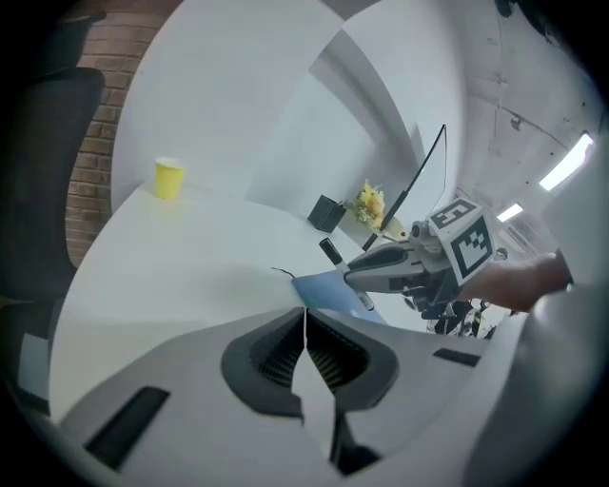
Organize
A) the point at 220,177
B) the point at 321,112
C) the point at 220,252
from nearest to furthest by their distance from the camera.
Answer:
the point at 220,252 < the point at 220,177 < the point at 321,112

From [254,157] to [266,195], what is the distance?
293 mm

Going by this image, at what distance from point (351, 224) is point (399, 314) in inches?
39.08

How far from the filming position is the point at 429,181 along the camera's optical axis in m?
0.897

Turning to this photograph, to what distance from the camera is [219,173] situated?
351mm

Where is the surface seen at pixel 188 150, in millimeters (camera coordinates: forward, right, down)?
(271, -293, -228)

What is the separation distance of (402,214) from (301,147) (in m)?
0.848

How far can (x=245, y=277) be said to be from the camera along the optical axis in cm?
20.3

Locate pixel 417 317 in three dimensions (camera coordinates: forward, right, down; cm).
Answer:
(36.9, 37.5, 25.6)

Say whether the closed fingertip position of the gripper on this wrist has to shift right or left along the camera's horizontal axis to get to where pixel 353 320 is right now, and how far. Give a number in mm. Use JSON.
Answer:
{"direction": "right", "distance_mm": 25}

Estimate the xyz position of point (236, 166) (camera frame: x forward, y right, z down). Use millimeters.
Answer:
(365, -195, -212)

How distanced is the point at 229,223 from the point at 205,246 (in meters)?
0.104

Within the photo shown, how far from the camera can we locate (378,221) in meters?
0.501

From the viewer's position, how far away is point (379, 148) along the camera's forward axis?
83.3 cm

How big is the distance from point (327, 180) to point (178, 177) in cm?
72.9

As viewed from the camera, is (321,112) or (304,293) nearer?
(304,293)

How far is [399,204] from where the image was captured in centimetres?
78.8

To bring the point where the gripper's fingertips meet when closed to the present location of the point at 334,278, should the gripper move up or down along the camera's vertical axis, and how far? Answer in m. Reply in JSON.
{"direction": "down", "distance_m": 0.028}

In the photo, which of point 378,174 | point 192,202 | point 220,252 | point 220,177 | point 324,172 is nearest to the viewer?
point 220,252

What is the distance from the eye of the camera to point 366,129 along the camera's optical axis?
0.689 metres

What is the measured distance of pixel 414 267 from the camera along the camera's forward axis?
0.465 feet

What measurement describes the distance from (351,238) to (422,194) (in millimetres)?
752

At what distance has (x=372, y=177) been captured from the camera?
985 mm

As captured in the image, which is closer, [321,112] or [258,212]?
[258,212]

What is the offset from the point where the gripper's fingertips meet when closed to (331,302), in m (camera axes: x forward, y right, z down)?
(0.122, 0.039, 0.055)

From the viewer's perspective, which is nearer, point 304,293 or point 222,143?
point 304,293

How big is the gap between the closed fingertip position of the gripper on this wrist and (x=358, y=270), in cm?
10.0
